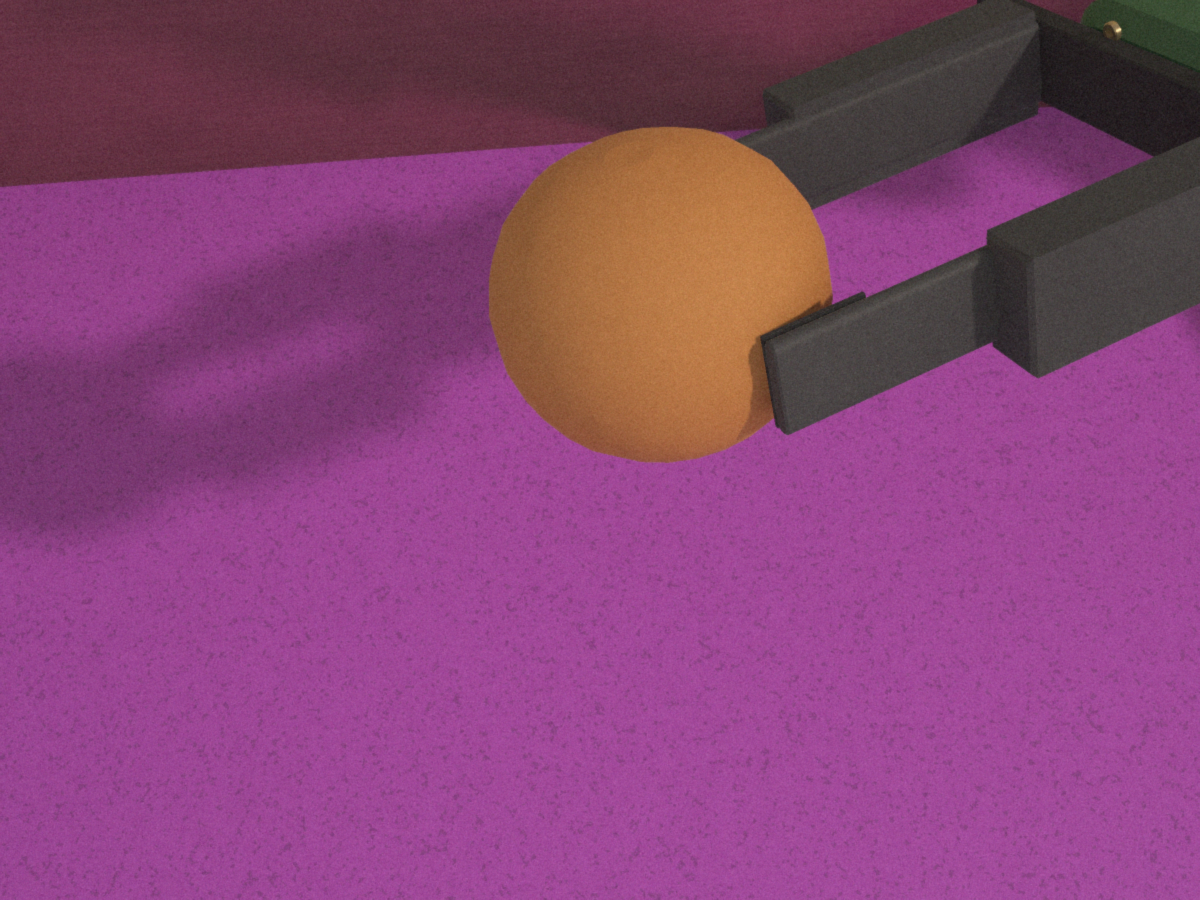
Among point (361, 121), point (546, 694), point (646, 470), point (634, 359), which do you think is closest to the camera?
point (634, 359)

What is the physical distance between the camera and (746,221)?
0.279 m

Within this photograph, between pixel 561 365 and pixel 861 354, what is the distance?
0.057 metres

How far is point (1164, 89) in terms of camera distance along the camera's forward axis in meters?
0.327

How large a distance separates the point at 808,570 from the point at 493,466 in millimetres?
126

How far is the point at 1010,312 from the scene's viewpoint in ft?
0.947

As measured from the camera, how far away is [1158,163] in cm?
29.2

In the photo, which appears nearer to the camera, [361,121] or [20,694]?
[20,694]

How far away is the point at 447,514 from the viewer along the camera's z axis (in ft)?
1.847

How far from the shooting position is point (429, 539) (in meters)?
0.558

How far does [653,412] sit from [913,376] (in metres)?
0.053

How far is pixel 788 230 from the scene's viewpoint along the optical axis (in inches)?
11.20

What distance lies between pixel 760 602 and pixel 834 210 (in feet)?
0.610

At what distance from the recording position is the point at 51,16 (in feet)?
1.851

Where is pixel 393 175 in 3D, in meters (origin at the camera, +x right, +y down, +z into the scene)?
(-0.089, -0.119, 0.645)

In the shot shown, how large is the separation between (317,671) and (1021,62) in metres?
0.317

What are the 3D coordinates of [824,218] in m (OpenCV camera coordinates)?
(0.095, -0.098, 0.631)

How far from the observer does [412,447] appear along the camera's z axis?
1.895 ft

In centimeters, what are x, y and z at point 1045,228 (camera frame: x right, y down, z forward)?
(8.4, -4.2, 28.2)

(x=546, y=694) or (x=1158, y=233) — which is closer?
(x=1158, y=233)

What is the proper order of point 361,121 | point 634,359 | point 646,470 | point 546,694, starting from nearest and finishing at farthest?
1. point 634,359
2. point 546,694
3. point 646,470
4. point 361,121
